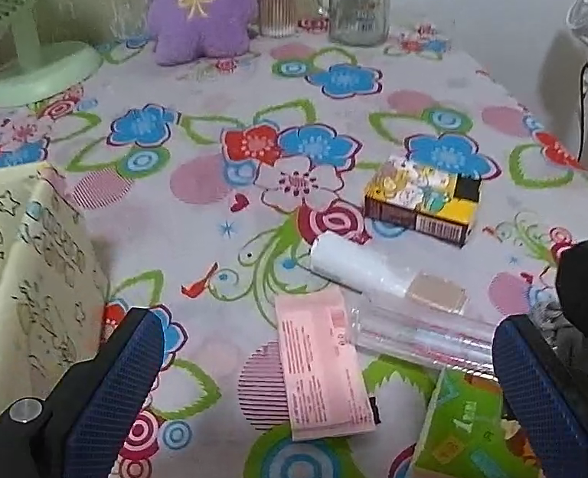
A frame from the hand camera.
Which is closer: the surface at (x=446, y=181), the surface at (x=514, y=477)?
=> The surface at (x=514, y=477) is nearer.
Which is closer: the surface at (x=140, y=465), the surface at (x=243, y=64)?
=> The surface at (x=140, y=465) is nearer.
Which is closer: the surface at (x=50, y=122), the surface at (x=36, y=428)?
=> The surface at (x=36, y=428) is nearer.
Compute the norm of the vector from the surface at (x=36, y=428) to the surface at (x=238, y=218).
=> About 266 mm, straight-line.
What is the distance between the camera and the surface at (x=238, y=218)?
=> It's roughly 334 mm from the lens.
How long would a straight line from the surface at (x=140, y=465) to the surface at (x=50, y=122) be?
=> roughly 400 mm
